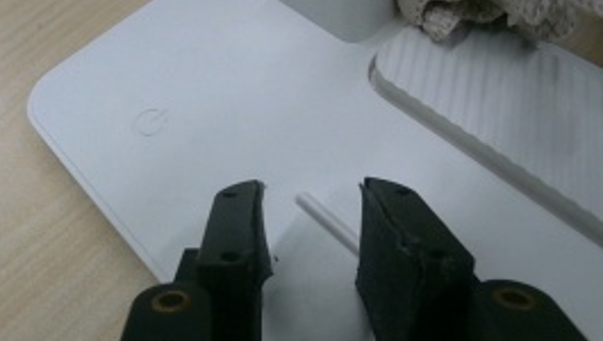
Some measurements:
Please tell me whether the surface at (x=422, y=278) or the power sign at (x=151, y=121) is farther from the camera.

The power sign at (x=151, y=121).

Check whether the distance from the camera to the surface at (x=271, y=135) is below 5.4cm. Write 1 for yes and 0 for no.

0

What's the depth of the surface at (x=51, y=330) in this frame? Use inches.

4.8in.

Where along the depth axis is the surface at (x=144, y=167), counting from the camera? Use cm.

13.2cm.

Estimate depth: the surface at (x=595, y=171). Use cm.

11.6cm.

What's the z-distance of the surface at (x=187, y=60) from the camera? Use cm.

15.2cm.

